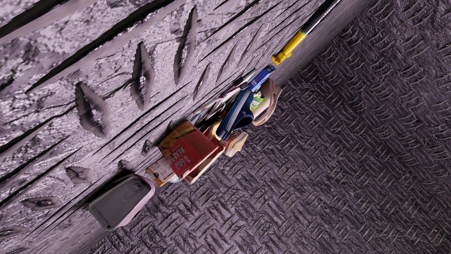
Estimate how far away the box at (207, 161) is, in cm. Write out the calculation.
Edges: (219, 140), (191, 183)
Physical size parallel to the image plane ≈ 17.3 cm
Size in pixels = √((219 − 191)² + (183 − 140)²) = 51 px
Focal length ≈ 320 px
Depth = focal length × physical size / size in pixels = 320 × 17.3 / 51 = 108.5 cm
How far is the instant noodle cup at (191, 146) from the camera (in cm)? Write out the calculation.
Edges: (175, 174), (211, 141)
Physical size parallel to the image plane ≈ 12.9 cm
Size in pixels = √((211 − 175)² + (174 − 141)²) = 49 px
Depth = focal length × physical size / size in pixels = 320 × 12.9 / 49 = 84.2 cm
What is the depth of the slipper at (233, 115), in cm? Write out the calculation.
Edges: (253, 93), (222, 139)
Physical size parallel to the image plane ≈ 18.8 cm
Size in pixels = √((253 − 222)² + (139 − 93)²) = 55 px
Depth = focal length × physical size / size in pixels = 320 × 18.8 / 55 = 109.4 cm
